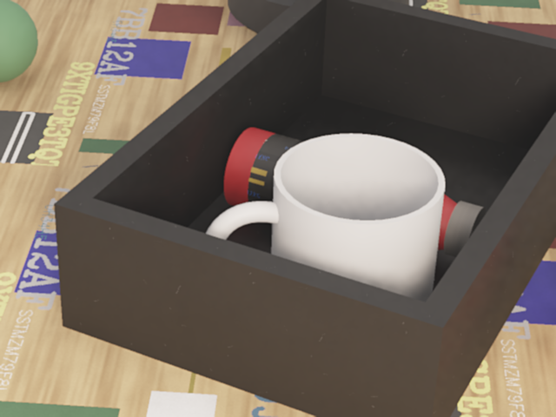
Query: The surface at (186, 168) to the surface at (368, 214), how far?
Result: 106mm
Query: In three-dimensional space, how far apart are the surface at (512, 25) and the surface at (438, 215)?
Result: 399mm
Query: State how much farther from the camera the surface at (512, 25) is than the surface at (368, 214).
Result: 296mm
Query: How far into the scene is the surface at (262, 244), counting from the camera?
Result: 760mm
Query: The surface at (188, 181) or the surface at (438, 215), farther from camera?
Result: the surface at (188, 181)
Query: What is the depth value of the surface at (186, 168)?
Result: 749mm
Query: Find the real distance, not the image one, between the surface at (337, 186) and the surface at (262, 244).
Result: 71mm
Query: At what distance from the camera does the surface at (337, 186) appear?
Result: 710mm
